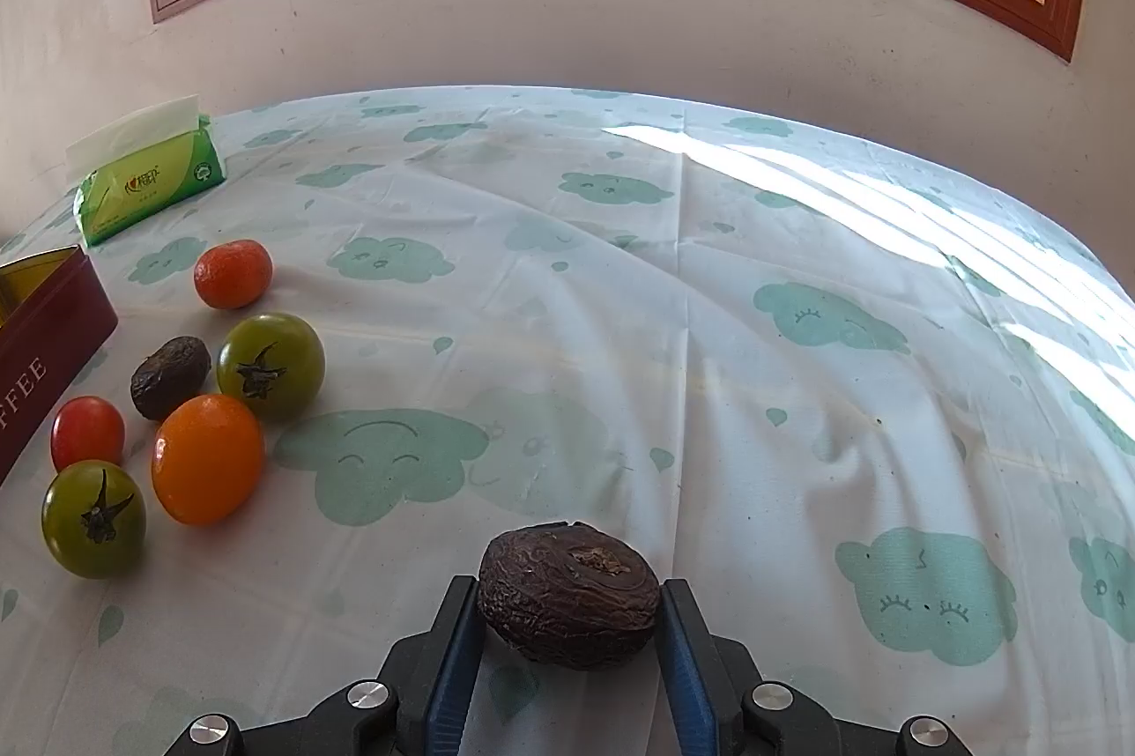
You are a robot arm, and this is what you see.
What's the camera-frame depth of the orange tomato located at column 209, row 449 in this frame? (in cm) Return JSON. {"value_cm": 12.5}
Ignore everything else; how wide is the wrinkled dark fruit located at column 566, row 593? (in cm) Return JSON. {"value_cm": 3.8}
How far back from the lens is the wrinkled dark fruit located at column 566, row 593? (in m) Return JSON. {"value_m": 0.104}
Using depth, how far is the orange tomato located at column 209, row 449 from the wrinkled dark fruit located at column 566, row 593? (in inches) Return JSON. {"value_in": 4.1}
